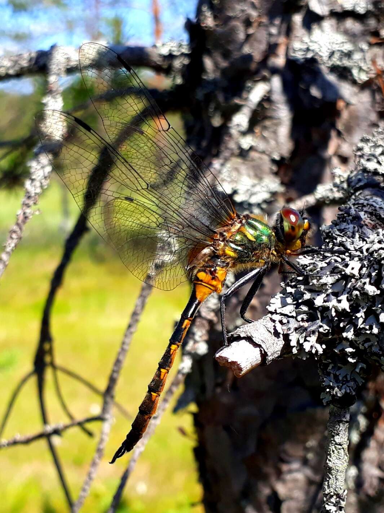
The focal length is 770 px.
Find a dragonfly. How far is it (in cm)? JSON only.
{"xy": [159, 205], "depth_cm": 12.4}
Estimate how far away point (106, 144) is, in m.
0.125
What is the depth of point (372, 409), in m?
0.127
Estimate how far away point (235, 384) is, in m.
0.132
